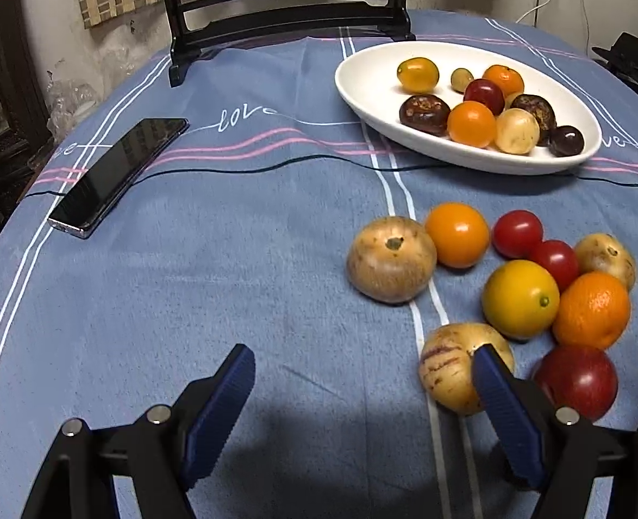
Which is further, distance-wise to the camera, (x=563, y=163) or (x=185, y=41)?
(x=185, y=41)

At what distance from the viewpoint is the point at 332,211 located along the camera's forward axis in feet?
0.68

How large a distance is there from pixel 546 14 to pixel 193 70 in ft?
4.07

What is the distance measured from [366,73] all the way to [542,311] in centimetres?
28.0

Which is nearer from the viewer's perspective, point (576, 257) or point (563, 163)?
point (576, 257)

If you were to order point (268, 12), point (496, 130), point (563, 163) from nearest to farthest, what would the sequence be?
point (563, 163), point (496, 130), point (268, 12)

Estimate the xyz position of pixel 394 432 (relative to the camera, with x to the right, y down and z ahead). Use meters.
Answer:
(0.030, 0.074, 0.127)

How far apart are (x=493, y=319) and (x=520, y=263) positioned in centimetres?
2.9

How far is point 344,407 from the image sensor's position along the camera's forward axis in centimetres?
13.6

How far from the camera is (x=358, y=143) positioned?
0.822 feet

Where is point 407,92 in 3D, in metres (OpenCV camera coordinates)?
(0.083, -0.166, 0.293)

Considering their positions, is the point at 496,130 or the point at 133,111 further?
the point at 133,111

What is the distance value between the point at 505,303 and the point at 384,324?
5.9cm

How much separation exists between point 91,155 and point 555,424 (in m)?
0.41

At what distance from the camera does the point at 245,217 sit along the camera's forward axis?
21.0 centimetres

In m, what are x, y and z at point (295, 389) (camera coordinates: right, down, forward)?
(-0.012, 0.059, 0.144)

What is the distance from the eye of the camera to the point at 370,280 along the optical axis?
0.498ft

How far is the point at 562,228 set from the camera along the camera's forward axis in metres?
0.18

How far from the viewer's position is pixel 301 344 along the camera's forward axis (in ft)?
0.52

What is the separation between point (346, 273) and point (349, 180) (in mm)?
72

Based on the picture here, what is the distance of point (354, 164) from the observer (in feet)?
0.74

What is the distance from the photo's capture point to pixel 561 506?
0.04 metres

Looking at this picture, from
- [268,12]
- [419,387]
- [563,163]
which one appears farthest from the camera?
[268,12]
